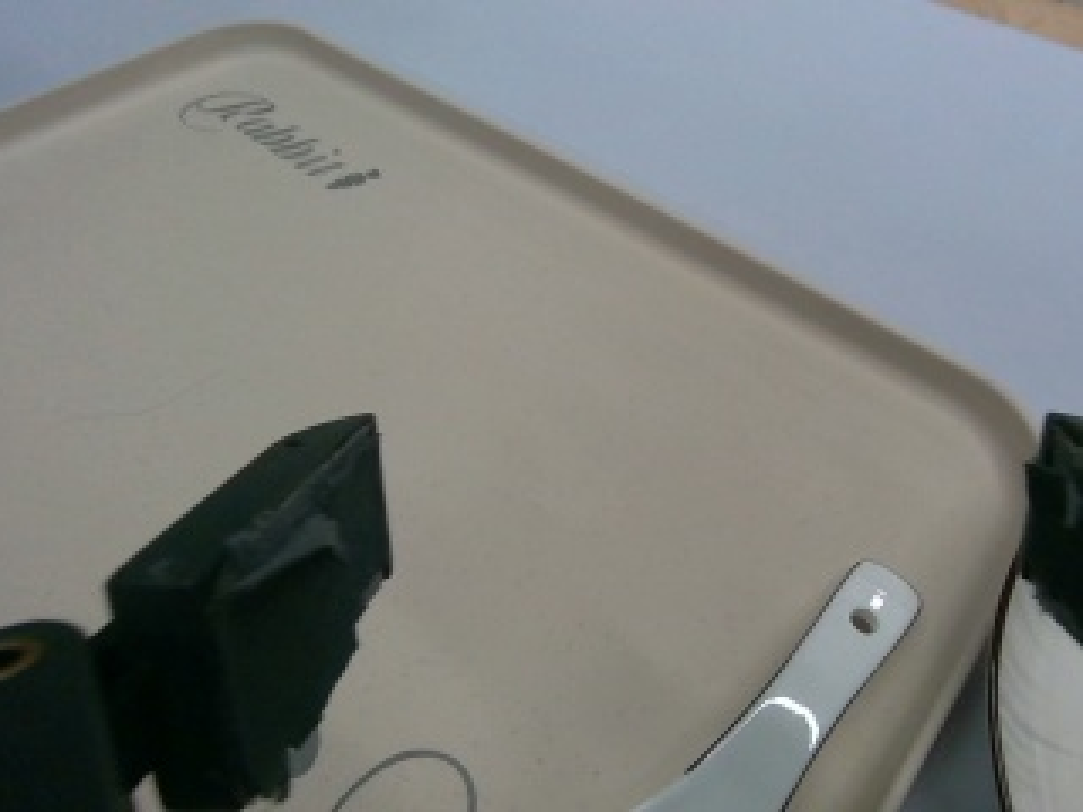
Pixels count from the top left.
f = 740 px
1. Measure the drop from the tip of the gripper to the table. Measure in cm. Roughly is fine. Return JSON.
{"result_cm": 8}
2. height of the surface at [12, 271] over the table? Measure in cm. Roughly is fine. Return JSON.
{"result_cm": 0}
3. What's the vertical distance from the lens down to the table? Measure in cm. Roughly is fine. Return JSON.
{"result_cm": 17}
